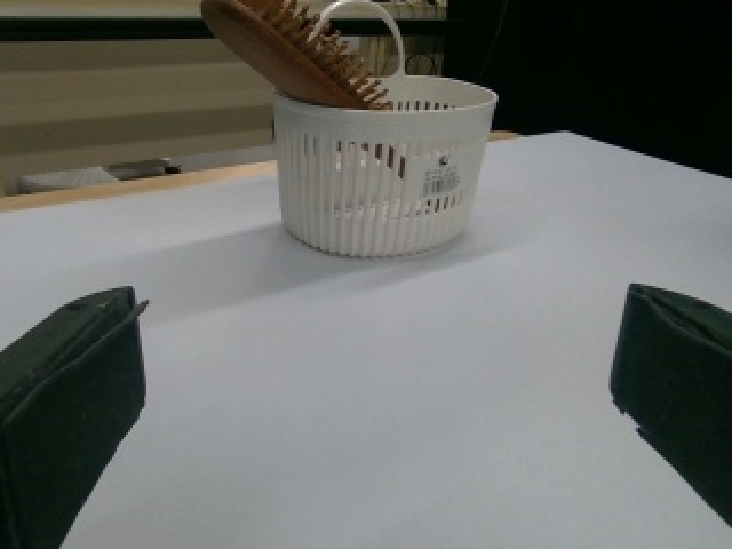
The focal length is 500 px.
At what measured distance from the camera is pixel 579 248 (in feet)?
1.272

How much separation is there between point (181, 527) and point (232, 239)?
0.226m

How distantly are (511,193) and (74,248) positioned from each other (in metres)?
0.379

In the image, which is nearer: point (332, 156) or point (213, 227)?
point (332, 156)

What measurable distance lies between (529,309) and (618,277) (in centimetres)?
8.8

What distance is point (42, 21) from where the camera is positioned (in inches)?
34.89

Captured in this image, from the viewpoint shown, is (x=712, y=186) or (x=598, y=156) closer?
(x=712, y=186)

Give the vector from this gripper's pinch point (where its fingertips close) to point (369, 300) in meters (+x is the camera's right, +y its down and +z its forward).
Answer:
(0.002, 0.008, 0.188)

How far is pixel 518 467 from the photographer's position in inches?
7.97

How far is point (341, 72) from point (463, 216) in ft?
0.467

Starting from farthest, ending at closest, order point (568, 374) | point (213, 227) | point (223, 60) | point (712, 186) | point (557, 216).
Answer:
1. point (223, 60)
2. point (712, 186)
3. point (557, 216)
4. point (213, 227)
5. point (568, 374)

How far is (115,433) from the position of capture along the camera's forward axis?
7.8 centimetres

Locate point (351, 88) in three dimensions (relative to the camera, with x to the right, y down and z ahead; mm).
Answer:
(-9, -108, 288)

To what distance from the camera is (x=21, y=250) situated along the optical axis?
321 mm

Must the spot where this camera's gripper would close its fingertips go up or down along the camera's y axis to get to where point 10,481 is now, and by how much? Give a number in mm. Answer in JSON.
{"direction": "down", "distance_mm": 17}

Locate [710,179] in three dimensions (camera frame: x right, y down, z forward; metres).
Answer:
(0.365, -0.101, 0.559)

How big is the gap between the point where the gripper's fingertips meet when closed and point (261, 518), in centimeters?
10.4

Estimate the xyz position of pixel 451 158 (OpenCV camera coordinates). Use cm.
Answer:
(5.4, -7.4, 32.4)

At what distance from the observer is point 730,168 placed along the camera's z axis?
1266mm

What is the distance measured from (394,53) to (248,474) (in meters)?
1.698

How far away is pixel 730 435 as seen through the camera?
0.075 m

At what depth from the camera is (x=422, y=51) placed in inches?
67.52

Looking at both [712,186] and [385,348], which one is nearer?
[385,348]

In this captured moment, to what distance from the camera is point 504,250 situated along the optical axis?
0.376 metres

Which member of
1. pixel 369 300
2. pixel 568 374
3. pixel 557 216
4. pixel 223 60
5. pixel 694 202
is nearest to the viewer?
pixel 568 374

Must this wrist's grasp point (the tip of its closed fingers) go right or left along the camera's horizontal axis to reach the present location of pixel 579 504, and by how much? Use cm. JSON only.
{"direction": "right", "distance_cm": 7.9}

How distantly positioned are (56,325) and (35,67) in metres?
1.413
